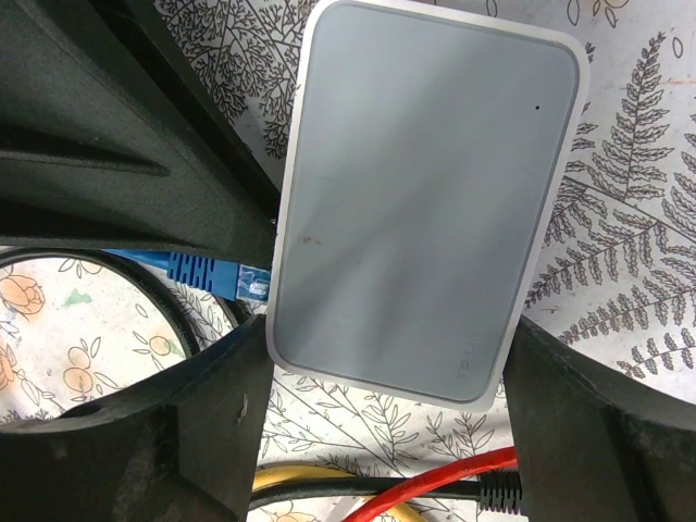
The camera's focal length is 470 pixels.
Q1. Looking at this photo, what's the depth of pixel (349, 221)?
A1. around 12.3 centimeters

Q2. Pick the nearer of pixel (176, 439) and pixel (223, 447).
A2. pixel (176, 439)

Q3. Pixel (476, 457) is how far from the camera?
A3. around 15.0 centimeters

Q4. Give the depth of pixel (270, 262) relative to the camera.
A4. around 13.6 centimeters

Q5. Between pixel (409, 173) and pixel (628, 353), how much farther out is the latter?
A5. around 2.4 centimeters

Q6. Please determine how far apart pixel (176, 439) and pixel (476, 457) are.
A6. around 10.4 centimeters

